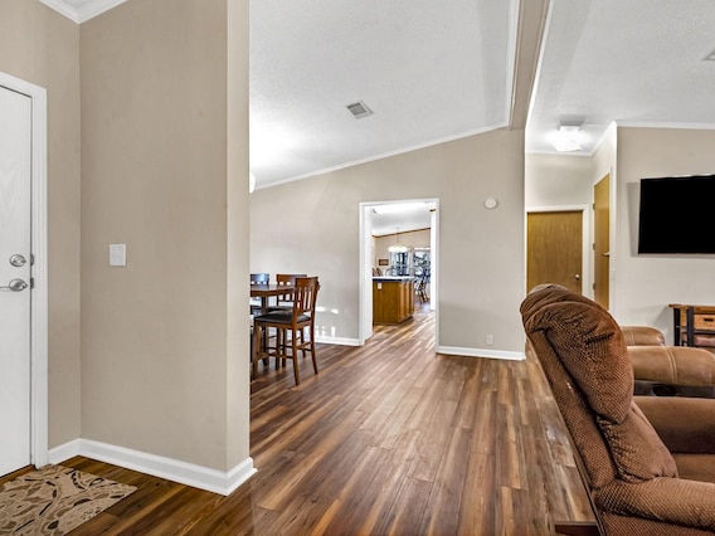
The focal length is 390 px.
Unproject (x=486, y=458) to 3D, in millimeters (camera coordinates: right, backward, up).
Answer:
(742, -2207, -1095)

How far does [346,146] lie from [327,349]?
2615 millimetres

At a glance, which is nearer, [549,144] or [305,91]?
[305,91]

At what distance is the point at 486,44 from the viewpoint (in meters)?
2.98

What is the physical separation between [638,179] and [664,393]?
2.86 m

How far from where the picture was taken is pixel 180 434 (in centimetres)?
199

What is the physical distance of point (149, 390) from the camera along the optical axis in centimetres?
208

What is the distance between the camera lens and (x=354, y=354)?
4.84m

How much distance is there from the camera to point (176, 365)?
201 centimetres

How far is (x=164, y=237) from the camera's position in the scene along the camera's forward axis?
204 centimetres

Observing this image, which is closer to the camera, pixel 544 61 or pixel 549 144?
pixel 544 61

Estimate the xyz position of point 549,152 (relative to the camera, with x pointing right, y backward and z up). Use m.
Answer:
(2.73, -5.44, 1.64)

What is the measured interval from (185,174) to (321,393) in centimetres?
216

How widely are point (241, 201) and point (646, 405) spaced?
6.46 feet

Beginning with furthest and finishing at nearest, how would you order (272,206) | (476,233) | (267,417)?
(272,206) > (476,233) > (267,417)

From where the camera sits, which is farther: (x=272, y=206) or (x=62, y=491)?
(x=272, y=206)

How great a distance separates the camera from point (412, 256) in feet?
46.8

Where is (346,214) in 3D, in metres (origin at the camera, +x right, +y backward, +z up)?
(-0.15, -5.37, 0.74)

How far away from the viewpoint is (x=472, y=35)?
286 cm

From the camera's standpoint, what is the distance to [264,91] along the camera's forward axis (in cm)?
338

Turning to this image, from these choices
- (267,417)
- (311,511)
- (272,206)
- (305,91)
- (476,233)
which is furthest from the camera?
(272,206)

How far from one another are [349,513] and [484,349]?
3374 mm

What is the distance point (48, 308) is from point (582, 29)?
3.74m
